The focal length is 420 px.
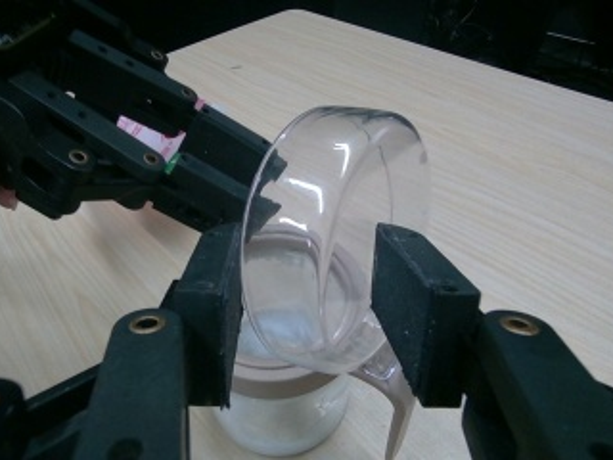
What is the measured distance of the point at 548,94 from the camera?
1.598ft

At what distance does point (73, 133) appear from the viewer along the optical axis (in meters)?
0.123

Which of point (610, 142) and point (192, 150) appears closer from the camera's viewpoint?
point (192, 150)

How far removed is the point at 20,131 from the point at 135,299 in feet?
0.613

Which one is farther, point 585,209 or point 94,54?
point 585,209

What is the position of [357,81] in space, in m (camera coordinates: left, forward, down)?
(-0.060, 0.508, -0.179)

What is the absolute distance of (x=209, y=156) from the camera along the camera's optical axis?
0.535 feet

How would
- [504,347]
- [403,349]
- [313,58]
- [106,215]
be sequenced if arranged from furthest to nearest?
1. [313,58]
2. [106,215]
3. [403,349]
4. [504,347]

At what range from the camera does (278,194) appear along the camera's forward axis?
92 millimetres

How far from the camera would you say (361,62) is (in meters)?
0.548

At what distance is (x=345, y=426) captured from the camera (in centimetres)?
22.6

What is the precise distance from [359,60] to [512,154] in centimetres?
24.5

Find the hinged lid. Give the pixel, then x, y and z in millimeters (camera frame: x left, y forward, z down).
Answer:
(338, 230), at (-7, 97, 0)

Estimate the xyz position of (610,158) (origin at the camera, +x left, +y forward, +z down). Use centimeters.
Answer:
(-27.6, 40.2, -6.6)

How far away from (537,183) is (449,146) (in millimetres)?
82

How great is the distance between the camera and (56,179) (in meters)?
0.122

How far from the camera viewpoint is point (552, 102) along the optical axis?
0.473 meters

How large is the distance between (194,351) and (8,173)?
0.320 feet
